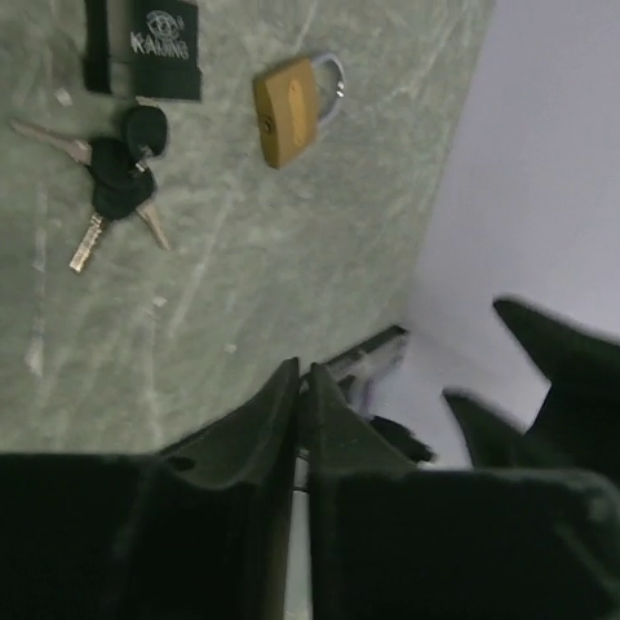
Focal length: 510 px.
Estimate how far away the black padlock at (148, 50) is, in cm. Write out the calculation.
True span ≈ 5.4 cm
Endpoints: (87, 50), (196, 50)
Apparent span = 196 - 87 = 109 px
Distance = focal length · true span / apparent span = 510 · 5.4 / 109 = 25.3 cm
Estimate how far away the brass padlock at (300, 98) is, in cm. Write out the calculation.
True span ≈ 6.1 cm
Endpoints: (293, 61), (309, 143)
Apparent span = √((309 - 293)² + (143 - 61)²) = 84 px
Distance = focal length · true span / apparent span = 510 · 6.1 / 84 = 37.0 cm
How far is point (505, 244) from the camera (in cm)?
76.2
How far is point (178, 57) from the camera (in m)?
0.253
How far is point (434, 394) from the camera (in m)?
0.877
